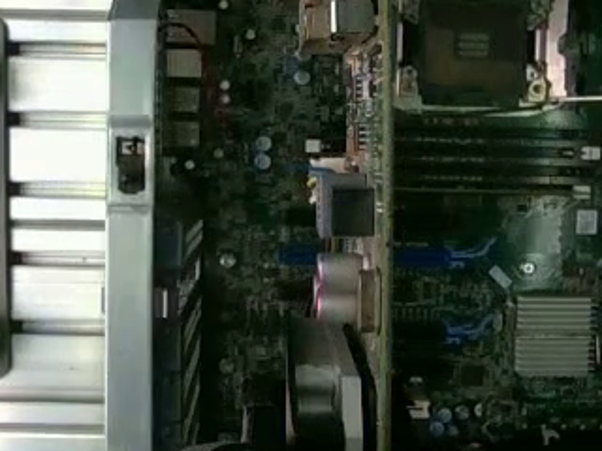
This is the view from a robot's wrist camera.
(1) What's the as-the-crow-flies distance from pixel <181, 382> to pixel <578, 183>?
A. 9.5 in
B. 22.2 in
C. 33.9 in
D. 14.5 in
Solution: A
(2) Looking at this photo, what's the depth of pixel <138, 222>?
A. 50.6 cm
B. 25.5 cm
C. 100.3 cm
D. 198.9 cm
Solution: B
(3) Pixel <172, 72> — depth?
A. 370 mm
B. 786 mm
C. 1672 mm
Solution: A
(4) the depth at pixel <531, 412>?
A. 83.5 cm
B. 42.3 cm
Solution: B
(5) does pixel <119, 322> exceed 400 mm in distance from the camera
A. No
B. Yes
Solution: A
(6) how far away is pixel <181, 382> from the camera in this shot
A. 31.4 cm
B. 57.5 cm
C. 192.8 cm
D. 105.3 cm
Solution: A
